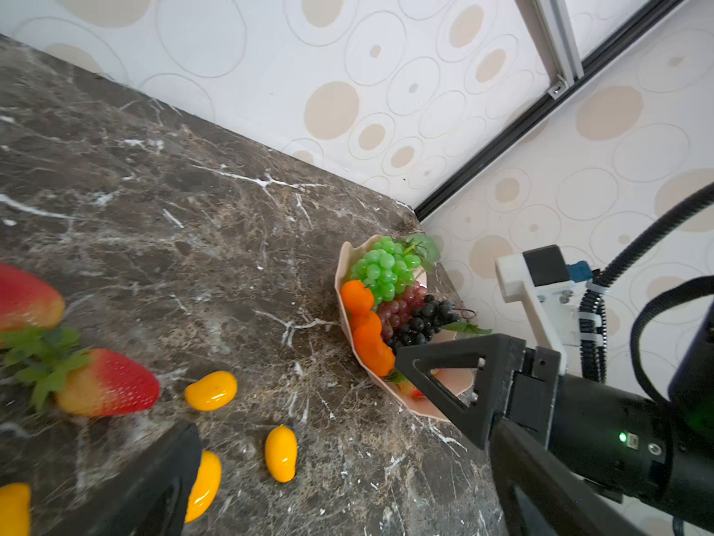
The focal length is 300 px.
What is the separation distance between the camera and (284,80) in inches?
18.06

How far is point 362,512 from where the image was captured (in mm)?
291

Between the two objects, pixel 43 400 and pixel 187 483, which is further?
pixel 43 400

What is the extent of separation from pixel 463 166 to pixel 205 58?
0.644 m

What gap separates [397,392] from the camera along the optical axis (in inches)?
14.44

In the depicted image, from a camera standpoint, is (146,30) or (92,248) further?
(146,30)

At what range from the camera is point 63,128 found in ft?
0.921

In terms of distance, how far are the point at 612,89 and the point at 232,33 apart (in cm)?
74.5

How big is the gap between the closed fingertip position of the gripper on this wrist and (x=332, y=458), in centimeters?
24.1

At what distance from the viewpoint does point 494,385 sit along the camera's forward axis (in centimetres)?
19.2

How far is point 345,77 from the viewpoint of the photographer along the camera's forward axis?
495mm

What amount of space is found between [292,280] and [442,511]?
31.6 centimetres

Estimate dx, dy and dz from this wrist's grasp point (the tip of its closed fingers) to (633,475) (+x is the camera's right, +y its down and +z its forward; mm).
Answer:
(159, 57, 80)

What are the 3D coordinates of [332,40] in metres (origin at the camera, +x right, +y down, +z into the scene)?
(-0.038, -0.315, 0.441)

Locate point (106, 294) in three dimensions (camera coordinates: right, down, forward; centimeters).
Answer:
(-20.6, 2.0, 23.7)

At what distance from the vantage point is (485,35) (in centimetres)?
52.9

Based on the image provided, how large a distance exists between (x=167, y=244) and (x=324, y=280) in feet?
0.667

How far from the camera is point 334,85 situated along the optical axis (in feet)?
1.634

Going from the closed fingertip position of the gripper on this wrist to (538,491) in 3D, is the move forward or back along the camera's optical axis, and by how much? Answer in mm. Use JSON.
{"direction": "back", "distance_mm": 20}

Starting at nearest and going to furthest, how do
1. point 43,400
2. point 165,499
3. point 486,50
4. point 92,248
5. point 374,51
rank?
point 165,499 < point 43,400 < point 92,248 < point 374,51 < point 486,50

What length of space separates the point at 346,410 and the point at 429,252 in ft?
0.823

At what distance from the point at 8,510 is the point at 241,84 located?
472mm

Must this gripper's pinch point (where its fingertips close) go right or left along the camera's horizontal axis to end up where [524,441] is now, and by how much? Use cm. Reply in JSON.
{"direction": "right", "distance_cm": 5.0}

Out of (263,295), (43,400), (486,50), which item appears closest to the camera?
(43,400)

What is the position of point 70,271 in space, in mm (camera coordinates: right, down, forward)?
(-227, 3, 227)

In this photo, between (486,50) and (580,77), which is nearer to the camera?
(486,50)

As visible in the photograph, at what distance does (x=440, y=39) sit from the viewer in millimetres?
503
